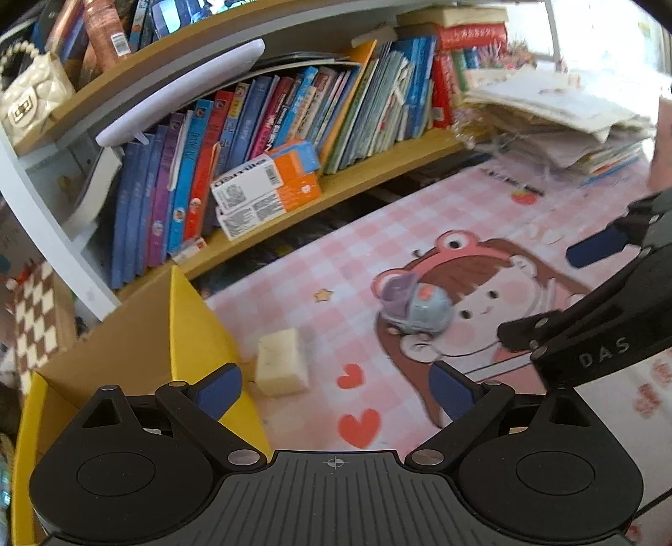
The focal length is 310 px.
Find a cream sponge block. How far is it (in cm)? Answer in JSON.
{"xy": [282, 368], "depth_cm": 25.9}
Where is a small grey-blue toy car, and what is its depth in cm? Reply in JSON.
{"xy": [416, 309], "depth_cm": 25.4}
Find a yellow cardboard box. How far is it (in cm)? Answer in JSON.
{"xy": [198, 332], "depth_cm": 23.3}
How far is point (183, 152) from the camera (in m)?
0.374
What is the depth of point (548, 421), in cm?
6.3
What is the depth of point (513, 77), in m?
0.418
